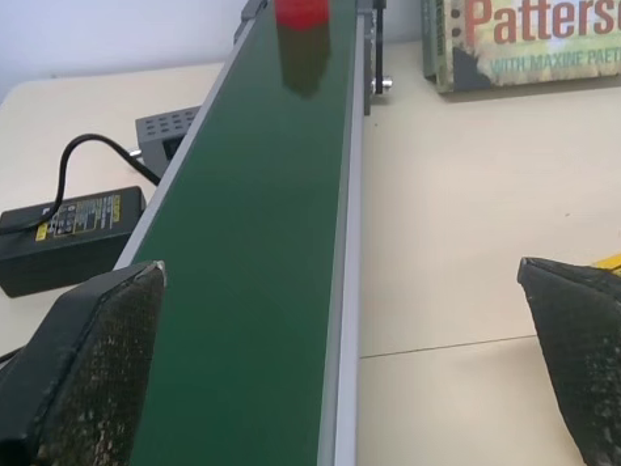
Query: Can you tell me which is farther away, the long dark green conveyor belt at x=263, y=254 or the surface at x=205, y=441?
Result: long dark green conveyor belt at x=263, y=254
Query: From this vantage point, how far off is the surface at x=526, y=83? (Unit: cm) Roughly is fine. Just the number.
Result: 46
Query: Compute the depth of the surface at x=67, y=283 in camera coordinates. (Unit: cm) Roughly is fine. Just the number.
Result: 31
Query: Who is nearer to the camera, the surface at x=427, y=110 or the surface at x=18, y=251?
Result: surface at x=18, y=251
